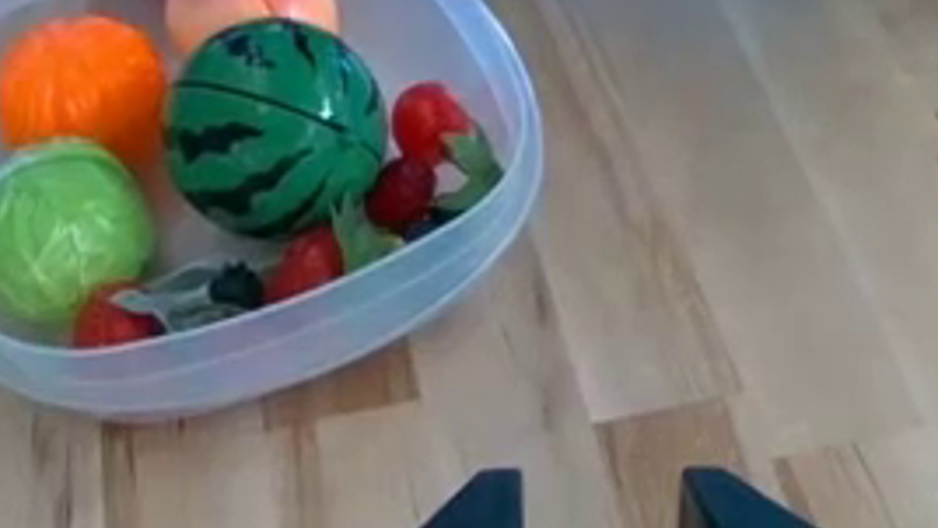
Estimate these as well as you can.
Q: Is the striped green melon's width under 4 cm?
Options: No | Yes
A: No
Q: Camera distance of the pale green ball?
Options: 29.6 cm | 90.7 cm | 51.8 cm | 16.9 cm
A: 29.6 cm
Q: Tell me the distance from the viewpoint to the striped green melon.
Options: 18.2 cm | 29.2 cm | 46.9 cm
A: 29.2 cm
